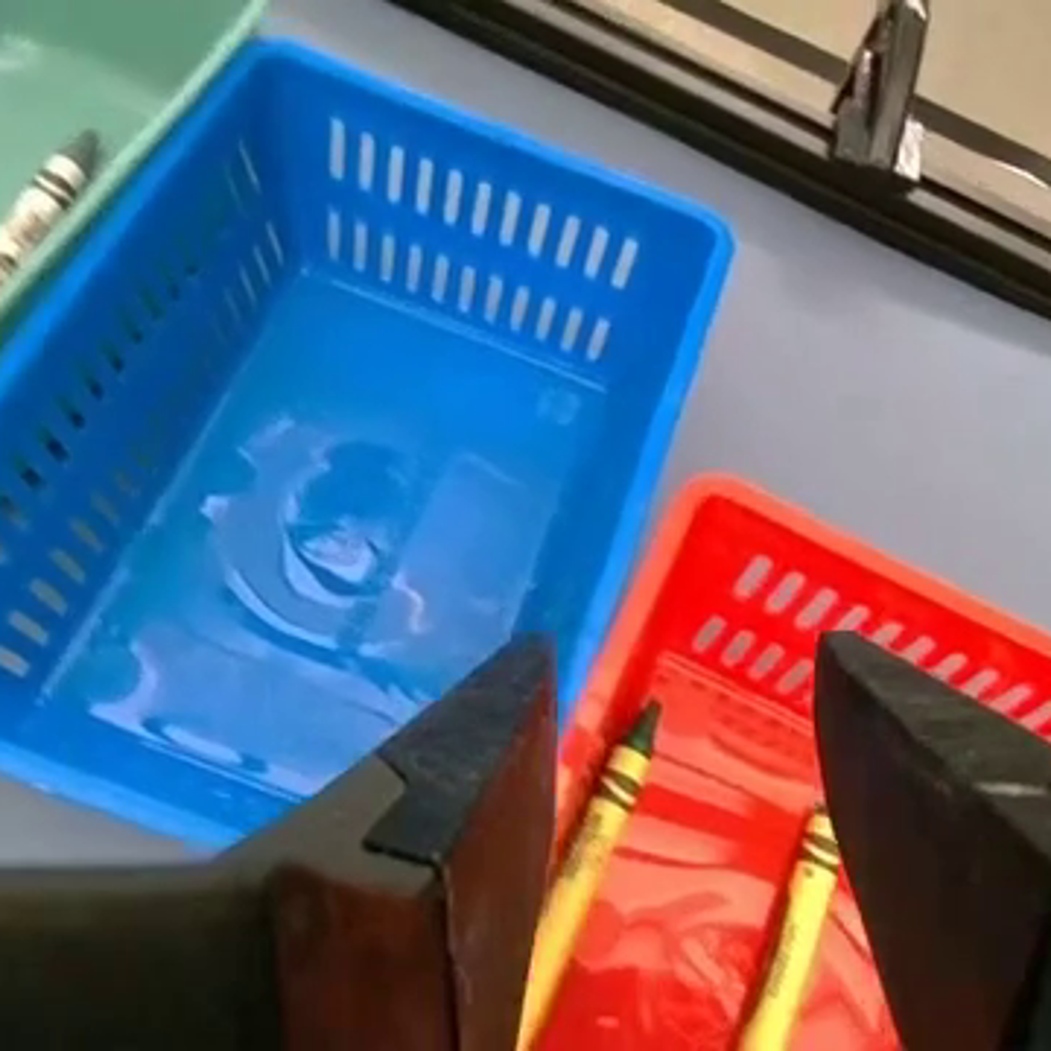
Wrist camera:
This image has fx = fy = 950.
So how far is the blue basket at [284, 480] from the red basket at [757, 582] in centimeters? 11.0
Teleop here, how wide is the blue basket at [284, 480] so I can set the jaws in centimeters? 11.2
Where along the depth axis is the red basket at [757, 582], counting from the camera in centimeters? 19.3
